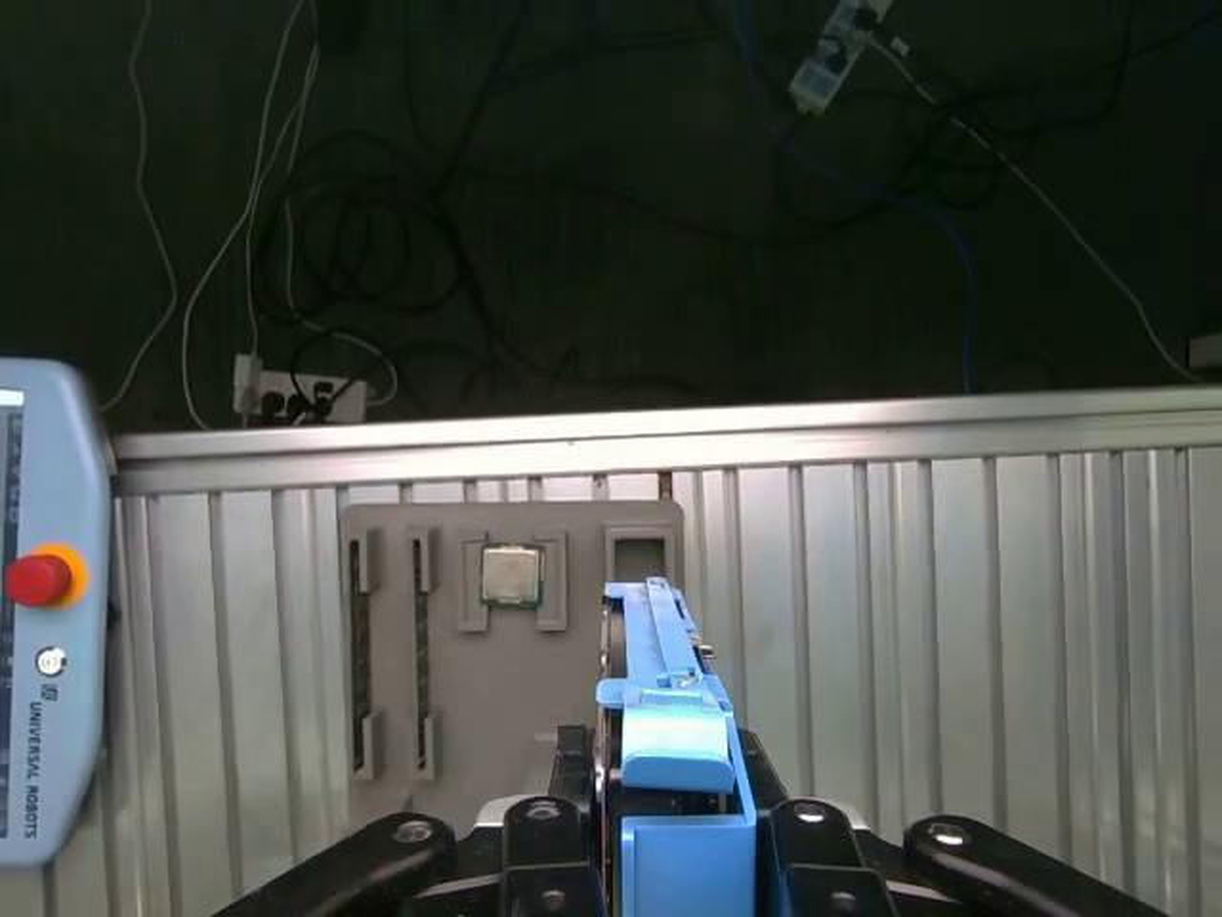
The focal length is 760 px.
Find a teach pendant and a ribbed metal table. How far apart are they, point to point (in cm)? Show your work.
Teach pendant: at (37, 631), depth ≈ 43.1 cm
Ribbed metal table: at (957, 631), depth ≈ 46.7 cm
Offset across the image ≈ 54.7 cm
Depth offset = 46.7 - 43.1 = 3.6 cm
Distance = √(offset across the image² + depth offset²) = √(54.7² + 3.6²) = 54.8 cm
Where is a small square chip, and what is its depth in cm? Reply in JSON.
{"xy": [508, 572], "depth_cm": 44.4}
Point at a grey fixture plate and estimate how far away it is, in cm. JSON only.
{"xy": [390, 650], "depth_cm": 45.4}
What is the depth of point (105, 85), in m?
1.316
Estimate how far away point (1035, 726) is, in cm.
46.8
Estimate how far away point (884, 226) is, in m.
1.307
